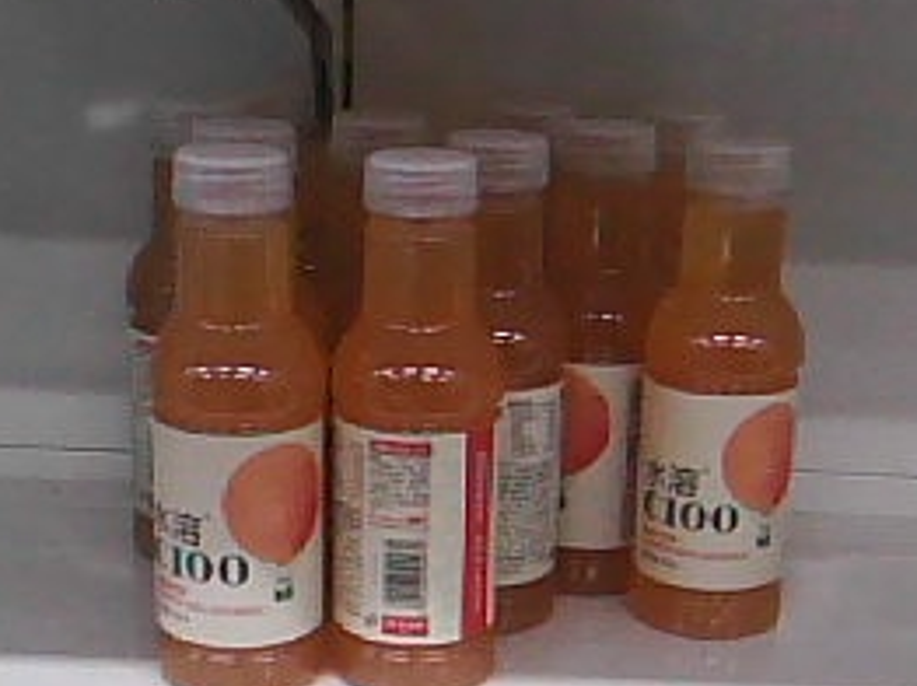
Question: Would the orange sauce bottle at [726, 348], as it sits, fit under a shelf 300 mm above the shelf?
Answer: Yes.

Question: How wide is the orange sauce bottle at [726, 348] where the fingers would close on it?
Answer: 58 mm.

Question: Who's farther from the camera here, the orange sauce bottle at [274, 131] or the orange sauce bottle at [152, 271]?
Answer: The orange sauce bottle at [152, 271].

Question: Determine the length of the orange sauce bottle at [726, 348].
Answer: 197 mm.

